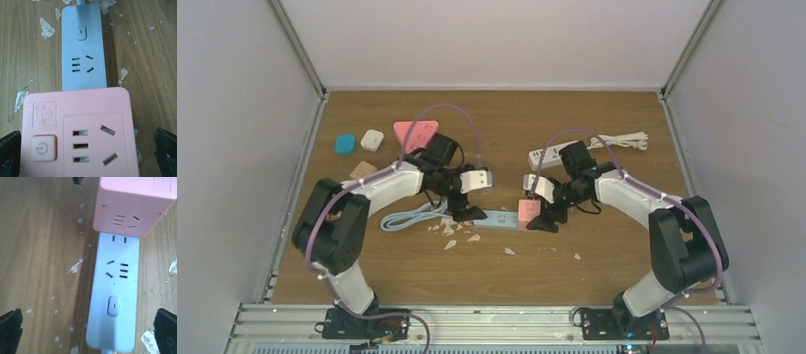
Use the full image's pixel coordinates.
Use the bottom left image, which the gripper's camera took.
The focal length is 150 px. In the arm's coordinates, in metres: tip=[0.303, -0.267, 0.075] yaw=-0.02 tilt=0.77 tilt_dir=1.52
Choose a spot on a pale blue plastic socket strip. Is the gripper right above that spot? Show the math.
Pale blue plastic socket strip: pixel (116, 287)
Going straight down, the gripper lands at: (86, 317)
Error right in the picture ≈ 0.029 m
Error up in the picture ≈ 0.028 m
Picture right, in the arm's axes = (cos(yaw), sin(yaw)) = (cos(-0.02), sin(-0.02)) = (1.000, -0.020)
Picture up, in the arm's axes = (-sin(yaw), cos(yaw)) = (0.020, 1.000)
Move = error right × picture right + error up × picture up = 0.029 × (1.000, -0.020) + 0.028 × (0.020, 1.000) = (0.030, 0.027) m
Goal = tip + move = (0.303, -0.267) + (0.030, 0.027) = (0.333, -0.240) m
Length of the move = √(0.030² + 0.027²) = 0.040 m
Lined up (within 0.02 m)? 0.040 ≥ 0.02, so no
